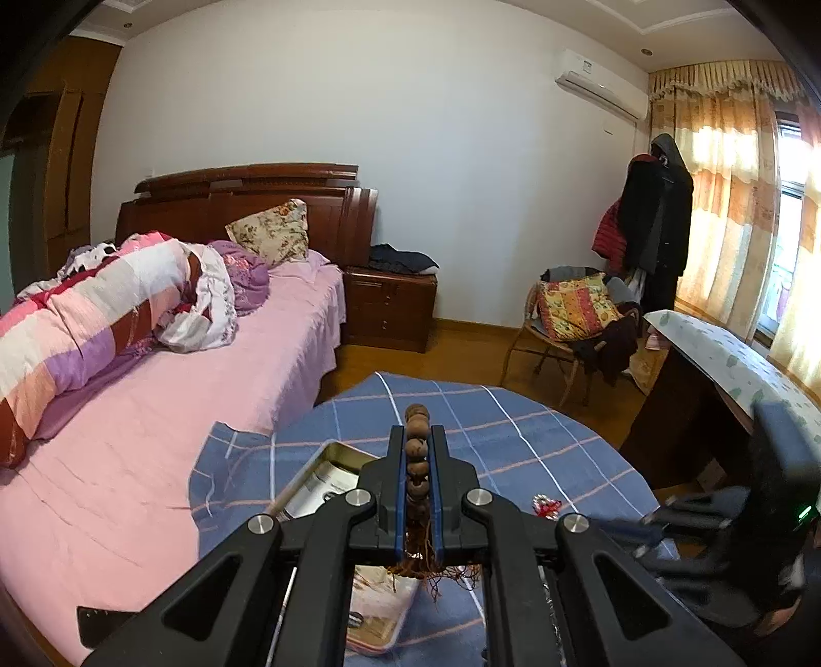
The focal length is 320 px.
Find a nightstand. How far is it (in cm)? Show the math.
Location: (389, 307)
Edges: (383, 347), (391, 273)
Span in pixels = √((391 − 383)² + (347 − 273)²) = 74 px
Actual span ≈ 44.5 cm
Distance = focal length × actual span ÷ span in pixels = 320 × 44.5 ÷ 74 = 192.4 cm
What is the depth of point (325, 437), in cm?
40.1
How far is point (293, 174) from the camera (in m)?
1.582
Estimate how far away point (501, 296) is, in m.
2.258
